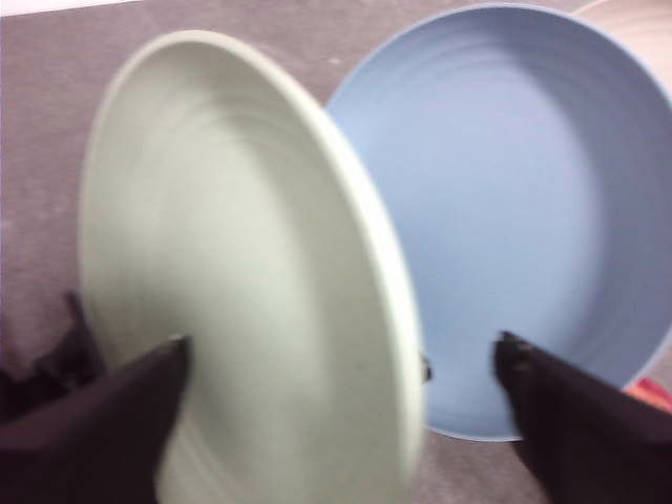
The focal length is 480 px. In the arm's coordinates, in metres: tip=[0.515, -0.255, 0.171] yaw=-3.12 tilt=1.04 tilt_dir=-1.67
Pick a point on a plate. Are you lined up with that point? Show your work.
Plate: pixel (509, 131)
Spot straight below the gripper: (336, 366)
Error right in the picture ≈ 0.084 m
Error up in the picture ≈ 0.128 m
Picture right, in the arm's axes = (cos(yaw), sin(yaw)) = (cos(-3.12), sin(-3.12)) = (-1.000, -0.022)
Picture up, in the arm's axes = (-sin(yaw), cos(yaw)) = (0.022, -1.000)
Move = error right · picture right + error up · picture up = 0.084 · (-1.000, -0.022) + 0.128 · (0.022, -1.000) = (-0.081, -0.130) m
New position = tip + move = (0.515, -0.255) + (-0.081, -0.130) = (0.434, -0.385) m
Length of the move = √((-0.081)² + (-0.130)²) = 0.153 m
Lined up (within 0.02 m)? 0.153 ≥ 0.02, so no
